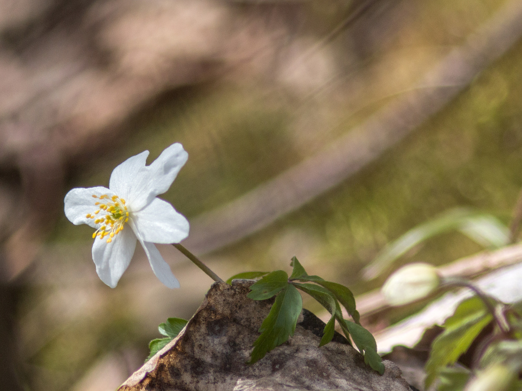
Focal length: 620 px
1. Does the white flower at [131, 215] surpass 3 in in width?
nope
2. distance camera the white flower at [131, 215]
(in inches) A rough figure will do.
roughly 5 in
